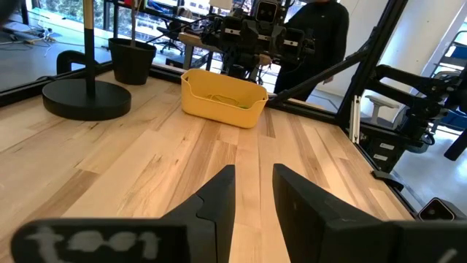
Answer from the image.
tool tip to the shallow yellow-orange plastic bin at pixel column 236, row 110 - 43.0 cm
